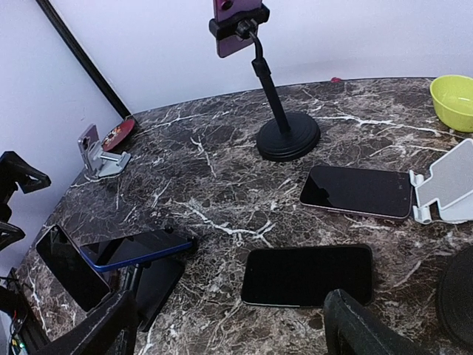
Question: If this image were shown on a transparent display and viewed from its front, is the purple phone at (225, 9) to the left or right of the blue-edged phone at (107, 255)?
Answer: Right

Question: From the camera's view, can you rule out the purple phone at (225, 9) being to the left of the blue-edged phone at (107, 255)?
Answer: Yes

